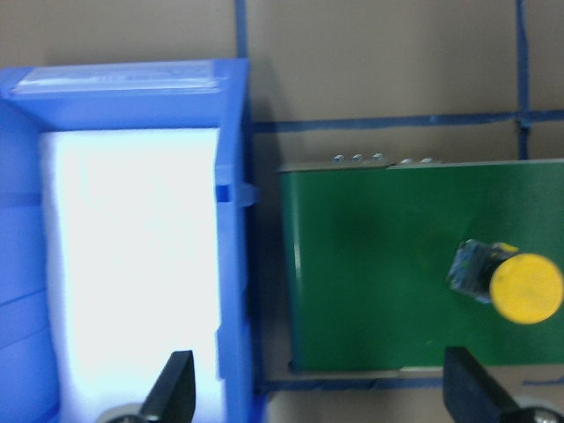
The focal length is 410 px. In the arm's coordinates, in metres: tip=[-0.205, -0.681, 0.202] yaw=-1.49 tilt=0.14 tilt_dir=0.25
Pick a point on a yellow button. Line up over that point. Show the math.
Yellow button: at (525, 286)
Where the gripper would land: (307, 295)
Gap right in the picture ≈ 0.125 m
Gap up in the picture ≈ 0.014 m
Picture right, in the arm's axes = (cos(yaw), sin(yaw)) = (cos(-1.49), sin(-1.49)) = (0.081, -0.997)
Picture up, in the arm's axes = (-sin(yaw), cos(yaw)) = (0.997, 0.081)
Move = gap right × picture right + gap up × picture up = 0.125 × (0.081, -0.997) + 0.014 × (0.997, 0.081) = (0.024, -0.123) m
Goal = tip + move = (-0.205, -0.681) + (0.024, -0.123) = (-0.181, -0.804) m
Length of the move = √(0.024² + (-0.123)²) = 0.125 m
Lined up before the move (within 0.02 m)? 0.125 ≥ 0.02, so no
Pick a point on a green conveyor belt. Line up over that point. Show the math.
Green conveyor belt: at (374, 235)
Where the gripper would land: (307, 295)
Gap right in the picture ≈ 0.050 m
Gap up in the picture ≈ 0.043 m
Picture right, in the arm's axes = (cos(yaw), sin(yaw)) = (cos(-1.49), sin(-1.49)) = (0.081, -0.997)
Picture up, in the arm's axes = (-sin(yaw), cos(yaw)) = (0.997, 0.081)
Move = gap right × picture right + gap up × picture up = 0.050 × (0.081, -0.997) + 0.043 × (0.997, 0.081) = (0.047, -0.046) m
Goal = tip + move = (-0.205, -0.681) + (0.047, -0.046) = (-0.158, -0.727) m
Length of the move = √(0.047² + (-0.046)²) = 0.066 m
Lined up before the move (within 0.02 m)? 0.066 ≥ 0.02, so no
